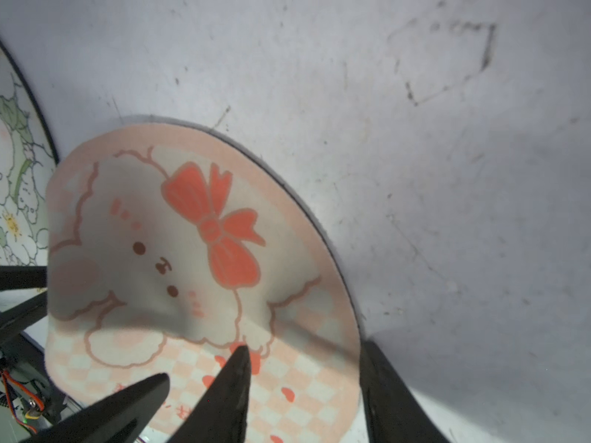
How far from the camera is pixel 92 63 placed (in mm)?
108

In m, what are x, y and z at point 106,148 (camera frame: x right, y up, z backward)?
(-0.081, 0.029, -0.110)

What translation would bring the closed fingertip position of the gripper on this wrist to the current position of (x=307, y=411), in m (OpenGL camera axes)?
(0.002, -0.028, -0.014)

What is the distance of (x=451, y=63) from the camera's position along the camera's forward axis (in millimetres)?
60

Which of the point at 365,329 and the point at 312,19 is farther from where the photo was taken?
the point at 365,329

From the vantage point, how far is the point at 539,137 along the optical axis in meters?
0.06

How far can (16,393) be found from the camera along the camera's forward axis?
0.870ft

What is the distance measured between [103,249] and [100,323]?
1.53 inches

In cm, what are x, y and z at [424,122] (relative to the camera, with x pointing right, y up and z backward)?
(3.5, 2.5, -6.6)

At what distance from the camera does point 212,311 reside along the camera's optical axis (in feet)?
0.37

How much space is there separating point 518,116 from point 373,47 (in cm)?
4.0

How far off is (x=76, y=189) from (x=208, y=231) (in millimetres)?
73

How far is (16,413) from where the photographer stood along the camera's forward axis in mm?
272

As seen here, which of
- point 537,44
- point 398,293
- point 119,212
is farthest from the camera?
point 119,212

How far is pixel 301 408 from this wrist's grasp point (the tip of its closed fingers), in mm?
30

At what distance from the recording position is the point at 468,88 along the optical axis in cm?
6.1

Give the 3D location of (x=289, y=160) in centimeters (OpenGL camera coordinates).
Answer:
(-0.2, 2.0, -8.5)

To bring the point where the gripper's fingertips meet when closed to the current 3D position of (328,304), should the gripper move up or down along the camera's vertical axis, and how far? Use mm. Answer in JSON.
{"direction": "up", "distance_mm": 21}

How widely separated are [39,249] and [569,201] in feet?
0.88

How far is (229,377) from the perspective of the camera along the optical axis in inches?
3.08

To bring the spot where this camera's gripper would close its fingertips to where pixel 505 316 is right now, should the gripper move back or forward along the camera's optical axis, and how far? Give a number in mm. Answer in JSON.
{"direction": "back", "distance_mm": 23}

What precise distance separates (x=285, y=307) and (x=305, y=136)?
0.198 feet

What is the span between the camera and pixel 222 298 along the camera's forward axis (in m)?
0.11

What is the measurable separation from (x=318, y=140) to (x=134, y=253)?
3.91 inches

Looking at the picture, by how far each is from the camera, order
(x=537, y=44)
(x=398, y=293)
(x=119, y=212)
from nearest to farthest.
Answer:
1. (x=537, y=44)
2. (x=398, y=293)
3. (x=119, y=212)

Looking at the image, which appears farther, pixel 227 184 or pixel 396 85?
pixel 227 184

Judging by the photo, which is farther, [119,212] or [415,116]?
[119,212]
